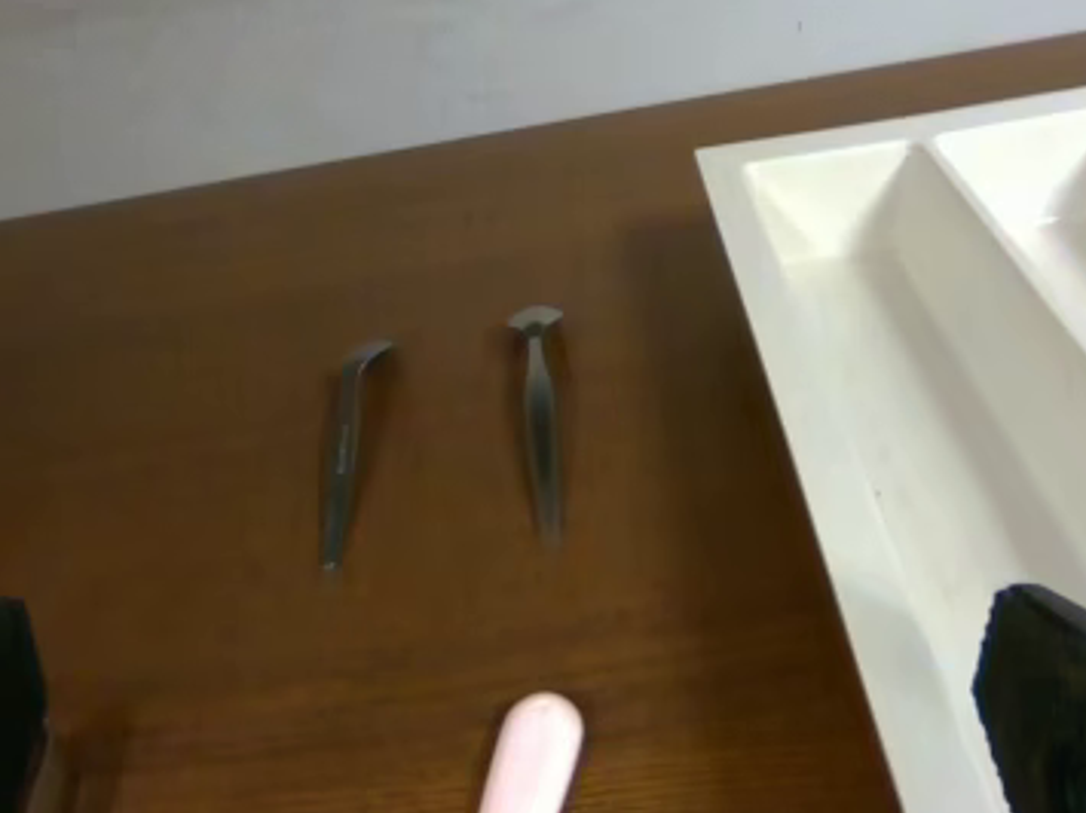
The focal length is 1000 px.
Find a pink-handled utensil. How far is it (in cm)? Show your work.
Position in the image: (536, 747)
Endpoints: (495, 761), (569, 780)
Apparent size = √((569 - 495)² + (780 - 761)²) = 76 px
True size ≈ 1.9 cm
Distance from the camera = focal length × true size / apparent size = 1000 × 1.9 / 76 = 25.0 cm
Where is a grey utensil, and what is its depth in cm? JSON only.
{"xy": [530, 322], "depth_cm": 43.1}
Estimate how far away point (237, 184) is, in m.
0.623
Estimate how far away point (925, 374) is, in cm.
36.0
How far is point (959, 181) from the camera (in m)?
0.376
